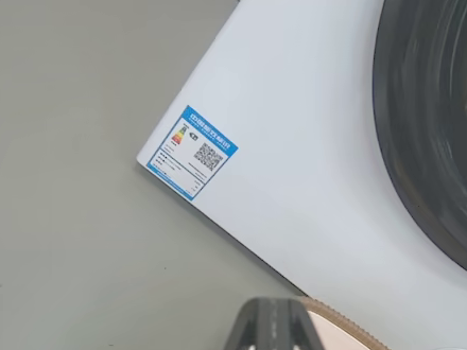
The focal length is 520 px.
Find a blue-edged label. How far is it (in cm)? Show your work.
Location: (195, 149)
Endpoints: (166, 135), (215, 173)
Size in pixels = sqrt((215 - 166)^2 + (173 - 135)^2) = 62 px
True size: about 6.5 cm
Distance = focal length * true size / size in pixels = 520 * 6.5 / 62 = 54.5 cm
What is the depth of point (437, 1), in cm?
37.4
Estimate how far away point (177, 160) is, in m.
0.568
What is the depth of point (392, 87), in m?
0.422
